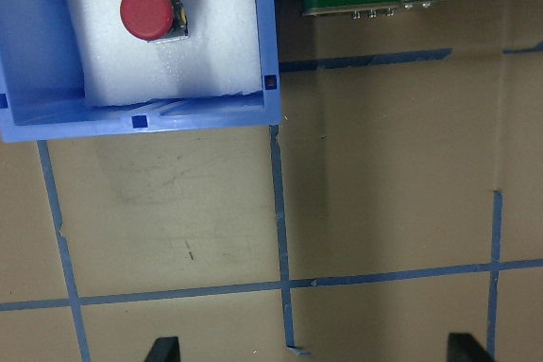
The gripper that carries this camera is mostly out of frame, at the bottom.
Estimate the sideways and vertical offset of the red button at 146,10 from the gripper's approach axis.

left by 4.3 inches, up by 6.6 inches

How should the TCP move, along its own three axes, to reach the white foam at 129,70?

left by 5.9 inches, up by 5.5 inches, forward by 10.2 inches

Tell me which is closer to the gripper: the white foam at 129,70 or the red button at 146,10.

the red button

